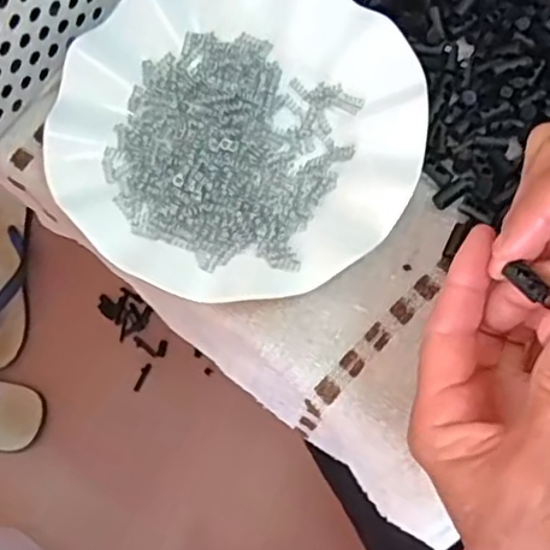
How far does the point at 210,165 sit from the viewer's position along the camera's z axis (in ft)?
1.172

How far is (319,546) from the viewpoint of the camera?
31.50 inches

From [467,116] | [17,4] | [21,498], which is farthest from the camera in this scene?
[21,498]

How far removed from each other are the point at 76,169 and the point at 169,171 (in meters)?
0.045

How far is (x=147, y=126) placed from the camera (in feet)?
1.213

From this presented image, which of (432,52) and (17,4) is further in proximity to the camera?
(432,52)

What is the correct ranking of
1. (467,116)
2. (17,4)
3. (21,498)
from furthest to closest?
(21,498), (467,116), (17,4)

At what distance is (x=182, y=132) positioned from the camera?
365 millimetres

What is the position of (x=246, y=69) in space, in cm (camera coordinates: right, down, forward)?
(-1.5, -11.0, 37.7)

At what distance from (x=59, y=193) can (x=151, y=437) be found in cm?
55.0

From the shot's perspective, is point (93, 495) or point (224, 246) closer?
point (224, 246)

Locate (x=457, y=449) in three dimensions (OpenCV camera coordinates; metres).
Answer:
(0.072, 0.069, 0.270)

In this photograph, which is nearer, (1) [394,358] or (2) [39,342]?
(1) [394,358]

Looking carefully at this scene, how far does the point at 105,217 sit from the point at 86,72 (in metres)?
0.084

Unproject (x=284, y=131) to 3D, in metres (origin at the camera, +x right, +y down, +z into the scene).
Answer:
(0.005, -0.075, 0.370)

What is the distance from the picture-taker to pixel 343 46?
14.79 inches

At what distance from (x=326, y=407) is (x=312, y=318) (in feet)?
0.145

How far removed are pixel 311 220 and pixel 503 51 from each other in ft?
0.461

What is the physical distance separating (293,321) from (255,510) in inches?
21.27

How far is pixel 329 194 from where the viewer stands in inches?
14.01

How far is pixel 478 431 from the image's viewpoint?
10.61 inches

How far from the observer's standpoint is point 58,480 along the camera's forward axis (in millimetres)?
811

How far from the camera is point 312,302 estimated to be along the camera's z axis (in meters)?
0.346
